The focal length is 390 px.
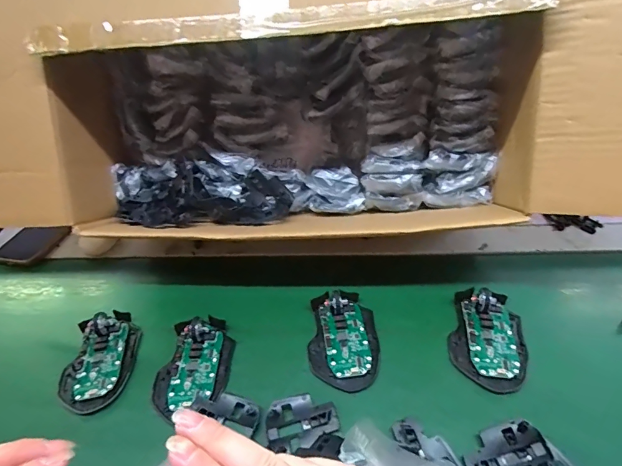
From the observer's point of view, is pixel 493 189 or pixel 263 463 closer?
pixel 263 463

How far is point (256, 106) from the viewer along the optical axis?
0.50m

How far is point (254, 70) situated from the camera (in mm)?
481

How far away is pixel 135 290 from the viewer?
1.722ft

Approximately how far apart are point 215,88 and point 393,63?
0.22m

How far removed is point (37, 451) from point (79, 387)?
7.80 inches

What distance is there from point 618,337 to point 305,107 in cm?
43.9

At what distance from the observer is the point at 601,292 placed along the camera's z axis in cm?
45.4

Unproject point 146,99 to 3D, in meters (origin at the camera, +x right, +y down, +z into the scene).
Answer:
(-0.211, -0.172, 0.501)

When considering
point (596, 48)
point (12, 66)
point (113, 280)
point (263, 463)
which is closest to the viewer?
point (263, 463)

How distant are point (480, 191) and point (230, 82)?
33.4 cm

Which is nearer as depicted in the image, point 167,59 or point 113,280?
point 167,59

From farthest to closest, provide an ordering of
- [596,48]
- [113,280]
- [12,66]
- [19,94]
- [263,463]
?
[113,280]
[19,94]
[12,66]
[596,48]
[263,463]

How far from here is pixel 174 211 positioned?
1.614ft

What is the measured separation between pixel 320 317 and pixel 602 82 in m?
0.35

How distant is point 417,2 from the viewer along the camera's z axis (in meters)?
0.34

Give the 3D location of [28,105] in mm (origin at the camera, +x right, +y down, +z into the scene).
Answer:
(-357, -161, 493)

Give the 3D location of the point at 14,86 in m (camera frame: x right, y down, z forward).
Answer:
(-0.355, -0.176, 0.466)

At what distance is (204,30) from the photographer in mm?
361

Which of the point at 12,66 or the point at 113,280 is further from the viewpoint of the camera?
the point at 113,280

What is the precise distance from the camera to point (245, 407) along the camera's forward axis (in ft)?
1.23

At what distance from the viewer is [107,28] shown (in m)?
0.38

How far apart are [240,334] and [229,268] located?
188mm
